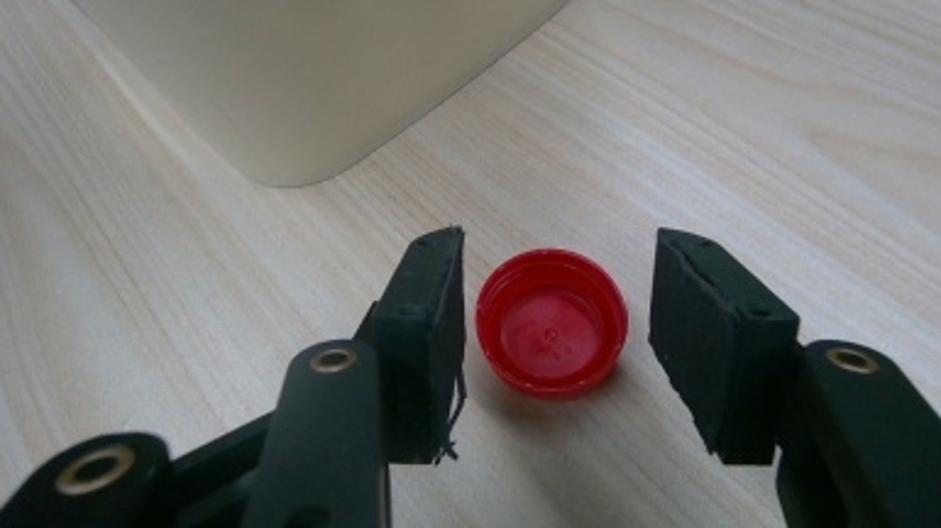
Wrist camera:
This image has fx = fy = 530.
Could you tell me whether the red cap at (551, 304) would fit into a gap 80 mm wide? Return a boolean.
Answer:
True
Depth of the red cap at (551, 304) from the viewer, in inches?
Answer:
4.9 in
